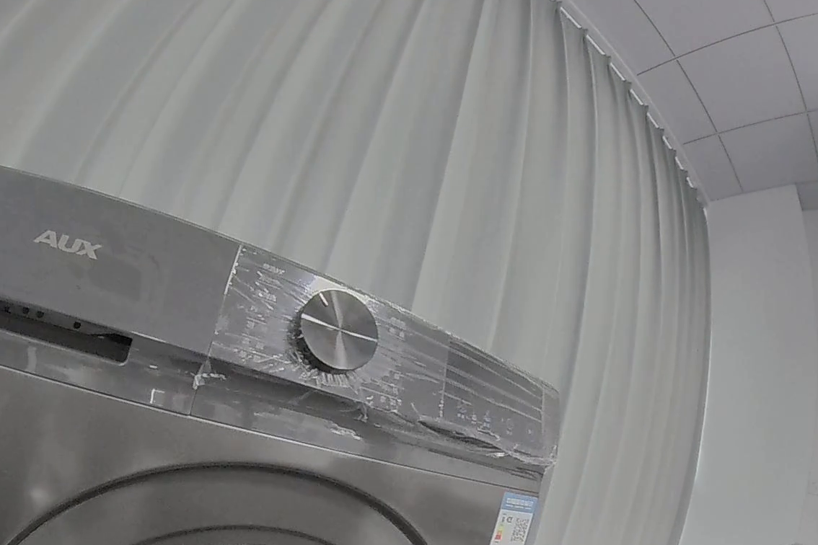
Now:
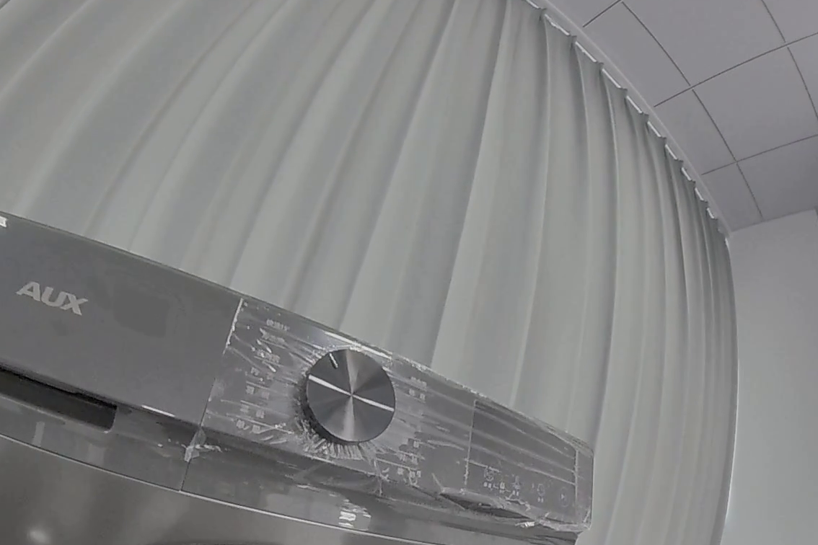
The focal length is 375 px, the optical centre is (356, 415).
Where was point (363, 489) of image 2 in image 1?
[350, 415]
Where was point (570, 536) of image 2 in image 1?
[538, 469]
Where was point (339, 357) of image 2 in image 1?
[328, 297]
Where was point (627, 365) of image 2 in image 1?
[600, 325]
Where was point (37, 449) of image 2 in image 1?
[55, 382]
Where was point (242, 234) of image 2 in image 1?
[223, 191]
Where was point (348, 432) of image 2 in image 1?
[338, 362]
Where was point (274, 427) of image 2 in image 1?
[272, 357]
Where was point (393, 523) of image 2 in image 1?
[377, 447]
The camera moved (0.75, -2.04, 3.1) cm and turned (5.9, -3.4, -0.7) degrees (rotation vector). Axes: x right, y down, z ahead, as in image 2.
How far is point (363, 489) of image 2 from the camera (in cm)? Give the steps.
Same point in image 1: (350, 415)
Lens distortion: small
With the camera's turn undone = (350, 415) rotated by (-5.9, 3.4, 0.7) degrees = (372, 454)
Shift in y = 454 − 489 = -35 px
Pixels from centre = 454 − 415 = 39 px
Depth = (focal length × move down − pixels from centre × move ahead) / shift = (375 × (-2.04) − 39 × 3.1) / (-35) = (-765 − 120.9) / (-35) = -885.9 / (-35) = 25.3 cm
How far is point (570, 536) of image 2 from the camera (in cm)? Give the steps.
Same point in image 1: (538, 469)
Lens distortion: too large to triangulate
Depth by eye ≈ 34.0 cm
